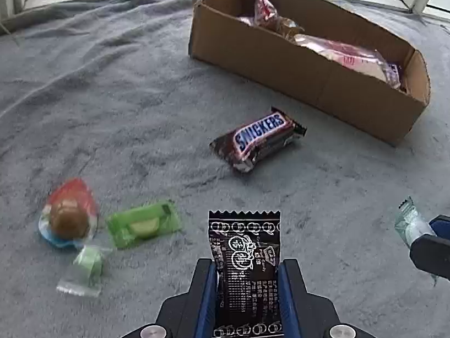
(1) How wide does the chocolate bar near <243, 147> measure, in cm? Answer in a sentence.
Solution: The real-world width of the chocolate bar near <243, 147> is close to 2.9 centimetres.
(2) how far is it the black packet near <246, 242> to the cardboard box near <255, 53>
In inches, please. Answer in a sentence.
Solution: From the black packet near <246, 242> to the cardboard box near <255, 53> it is 9.4 inches.
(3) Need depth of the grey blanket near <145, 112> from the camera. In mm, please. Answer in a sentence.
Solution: The range from the camera to the grey blanket near <145, 112> is 276 millimetres.
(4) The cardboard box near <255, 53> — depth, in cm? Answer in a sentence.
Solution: The depth of the cardboard box near <255, 53> is 31.1 centimetres.
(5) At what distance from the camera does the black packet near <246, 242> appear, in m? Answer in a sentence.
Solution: From the lens, the black packet near <246, 242> is about 0.122 metres away.
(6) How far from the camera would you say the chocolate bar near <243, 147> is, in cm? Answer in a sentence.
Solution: From the viewpoint of this photo, the chocolate bar near <243, 147> is 25.7 centimetres away.
